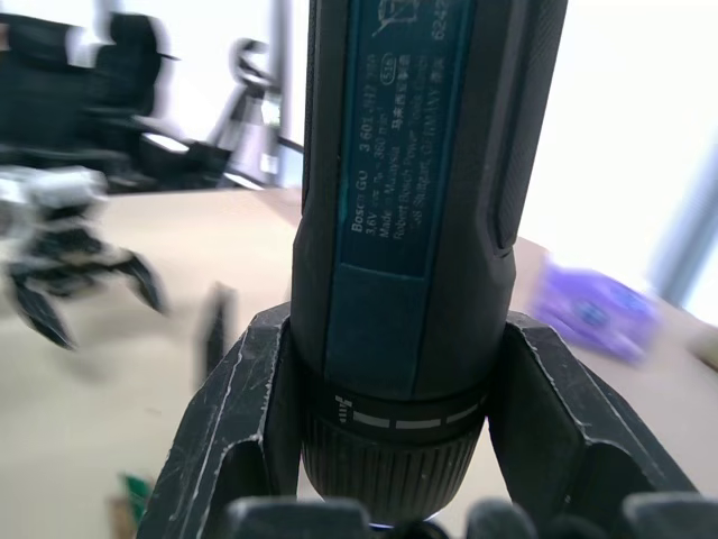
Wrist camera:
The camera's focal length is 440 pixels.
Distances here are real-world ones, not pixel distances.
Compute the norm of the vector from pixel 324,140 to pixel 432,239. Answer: roughly 0.020 m
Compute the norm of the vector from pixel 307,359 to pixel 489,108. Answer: roughly 0.047 m
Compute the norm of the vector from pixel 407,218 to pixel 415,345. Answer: roughly 0.019 m
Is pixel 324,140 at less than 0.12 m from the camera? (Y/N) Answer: Y
